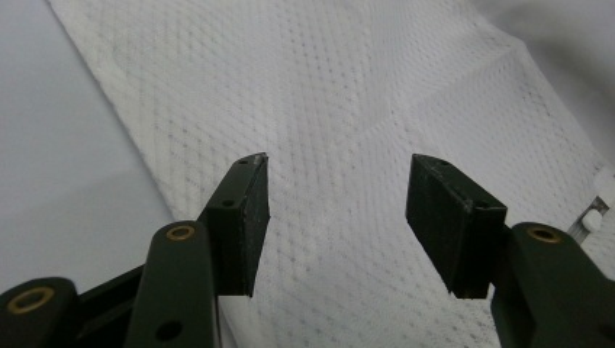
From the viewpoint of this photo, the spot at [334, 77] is 18.3 cm away.
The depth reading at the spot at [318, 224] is 14.8 cm.
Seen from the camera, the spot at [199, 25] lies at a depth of 16.4 cm.
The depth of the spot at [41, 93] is 12.9 cm.
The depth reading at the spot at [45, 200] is 11.6 cm.
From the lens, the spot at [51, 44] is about 13.7 cm away.
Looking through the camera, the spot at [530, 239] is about 6.8 cm away.
